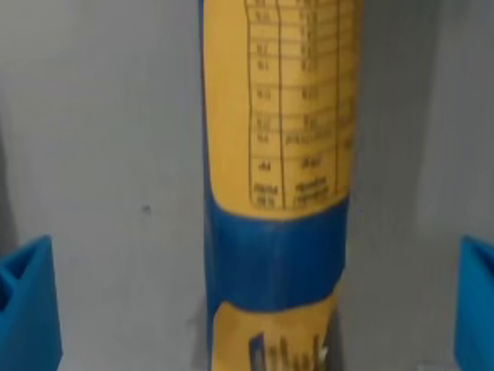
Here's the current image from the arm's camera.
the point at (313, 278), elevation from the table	3 centimeters
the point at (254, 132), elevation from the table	3 centimeters
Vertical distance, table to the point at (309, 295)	3 centimeters
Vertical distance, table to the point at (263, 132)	3 centimeters
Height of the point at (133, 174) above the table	0 centimeters
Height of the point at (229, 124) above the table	3 centimeters
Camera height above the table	23 centimeters
